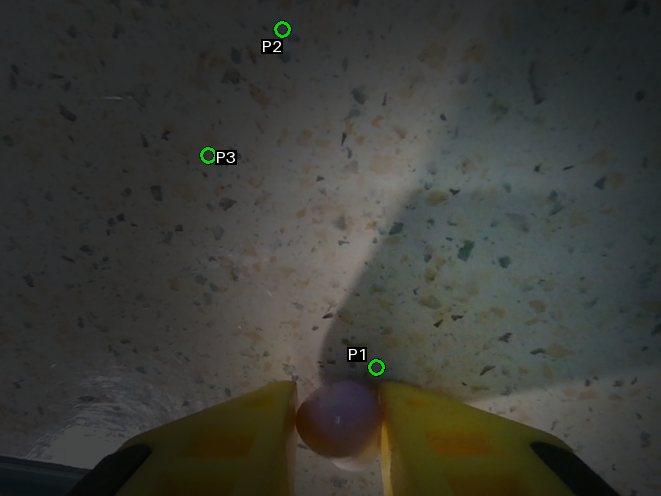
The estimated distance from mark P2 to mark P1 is 6.9cm.
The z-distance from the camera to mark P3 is 7.7cm.
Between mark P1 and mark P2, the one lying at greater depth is mark P1.
